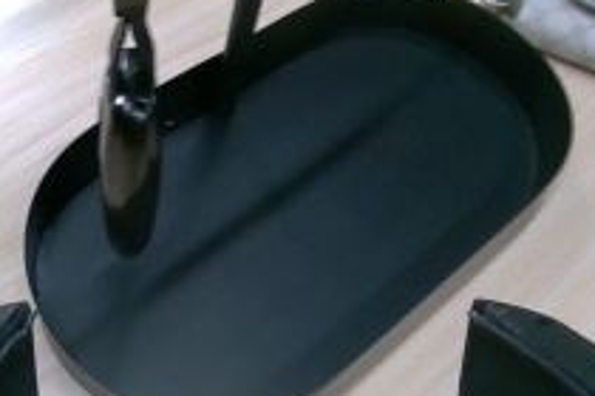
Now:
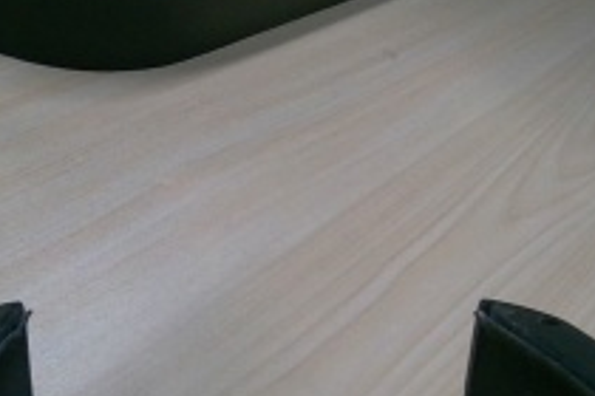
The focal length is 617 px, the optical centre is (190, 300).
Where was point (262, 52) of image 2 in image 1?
[372, 371]
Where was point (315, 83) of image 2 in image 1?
[420, 393]
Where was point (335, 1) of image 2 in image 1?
[433, 294]
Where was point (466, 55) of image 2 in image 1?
[557, 318]
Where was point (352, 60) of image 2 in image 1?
[451, 357]
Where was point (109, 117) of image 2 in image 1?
out of view
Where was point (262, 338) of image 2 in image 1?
out of view
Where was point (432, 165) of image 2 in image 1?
out of view
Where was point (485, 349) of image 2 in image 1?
on the gripper
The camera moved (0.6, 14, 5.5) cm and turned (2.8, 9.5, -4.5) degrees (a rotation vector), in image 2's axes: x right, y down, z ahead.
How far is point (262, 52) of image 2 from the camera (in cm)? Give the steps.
In image 1: (372, 371)
Lens distortion: small
With the camera's turn undone = (372, 371) rotated by (-2.8, -9.5, 4.5) degrees = (259, 409)
Shift in y = 409 - 52 = 357 px
Pixels from centre = 409 - 300 = 109 px
Depth = (focal length × move down - pixels from centre × move ahead) / shift = (617 × 14 - 109 × 5.5) / 357 = (8638 - 599.5) / 357 = 8038.5 / 357 = 22.5 cm
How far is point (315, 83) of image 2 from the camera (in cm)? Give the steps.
In image 1: (420, 393)
Lens distortion: small
With the camera's turn undone = (420, 393) rotated by (-2.8, -9.5, 4.5) degrees = (302, 432)
Shift in y = 432 - 83 = 349 px
Pixels from centre = 432 - 300 = 132 px
Depth = (focal length × move down - pixels from centre × move ahead) / shift = (617 × 14 - 132 × 5.5) / 349 = (8638 - 726) / 349 = 7912 / 349 = 22.7 cm
